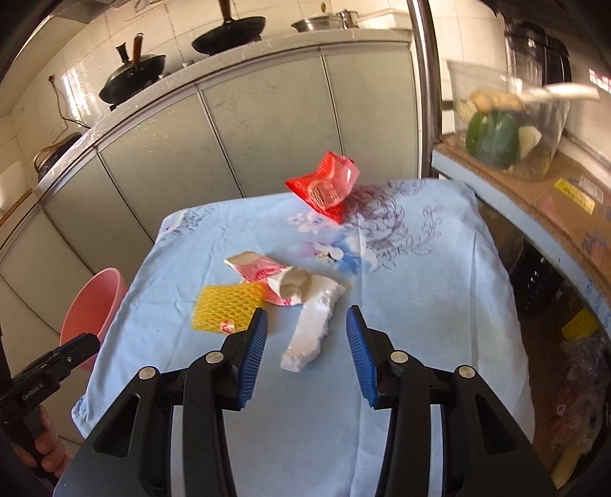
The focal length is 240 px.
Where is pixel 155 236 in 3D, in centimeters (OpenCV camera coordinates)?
(-55.4, -7.3, 75.3)

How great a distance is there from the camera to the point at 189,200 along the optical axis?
72.3 cm

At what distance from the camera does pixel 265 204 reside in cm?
35.0

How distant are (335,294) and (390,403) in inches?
6.14

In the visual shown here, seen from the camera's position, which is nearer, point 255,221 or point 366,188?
point 366,188

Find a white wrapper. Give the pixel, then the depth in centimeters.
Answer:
[311, 325], 19.9 centimeters

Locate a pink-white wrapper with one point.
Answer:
[264,275]

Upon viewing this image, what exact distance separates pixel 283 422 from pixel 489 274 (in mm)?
237

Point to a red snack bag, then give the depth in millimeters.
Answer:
[327,187], 285 millimeters

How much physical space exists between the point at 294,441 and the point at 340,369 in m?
0.072

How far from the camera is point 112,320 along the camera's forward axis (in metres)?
0.258

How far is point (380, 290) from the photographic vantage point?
22.1 centimetres

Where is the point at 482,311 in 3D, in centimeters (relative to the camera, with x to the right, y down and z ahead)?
(16.6, 5.2, 17.0)

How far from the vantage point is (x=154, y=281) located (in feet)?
1.002

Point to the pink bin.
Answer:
[93, 306]

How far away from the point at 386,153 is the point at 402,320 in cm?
83.3

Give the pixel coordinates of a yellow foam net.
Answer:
(228, 304)

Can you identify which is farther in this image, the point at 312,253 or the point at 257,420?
the point at 312,253

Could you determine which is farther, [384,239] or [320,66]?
[320,66]

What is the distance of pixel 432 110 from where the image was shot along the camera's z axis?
296 millimetres

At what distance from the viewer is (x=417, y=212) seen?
0.274 m

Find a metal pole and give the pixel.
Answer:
(426, 95)

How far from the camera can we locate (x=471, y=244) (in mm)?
215
